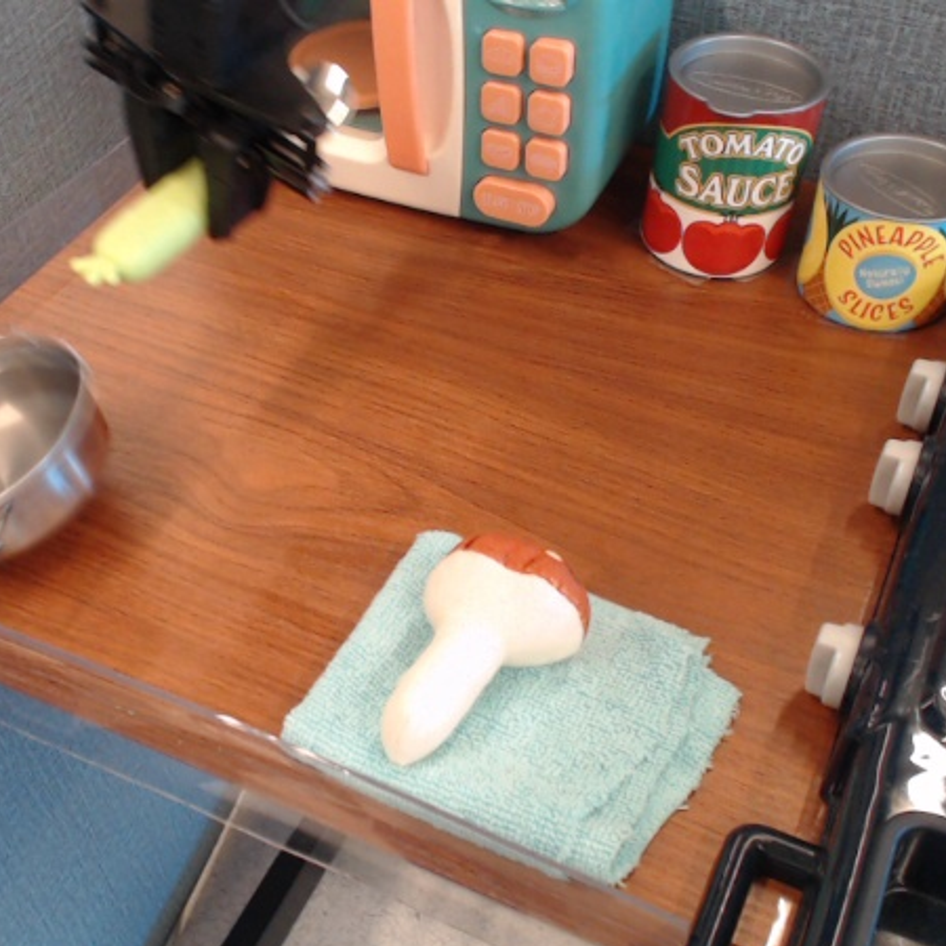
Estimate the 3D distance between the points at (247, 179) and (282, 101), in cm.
3.3
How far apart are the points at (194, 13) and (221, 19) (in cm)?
0.9
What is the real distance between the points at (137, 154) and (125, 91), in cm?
2.7
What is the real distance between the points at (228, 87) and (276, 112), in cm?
2.0
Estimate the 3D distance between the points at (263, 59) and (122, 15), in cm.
5.2
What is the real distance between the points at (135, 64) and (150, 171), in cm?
3.9
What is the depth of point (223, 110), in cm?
44.5
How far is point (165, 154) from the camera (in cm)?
46.7
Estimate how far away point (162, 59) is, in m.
0.426
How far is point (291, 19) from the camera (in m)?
0.437
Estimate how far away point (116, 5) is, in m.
0.441
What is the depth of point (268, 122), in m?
0.421
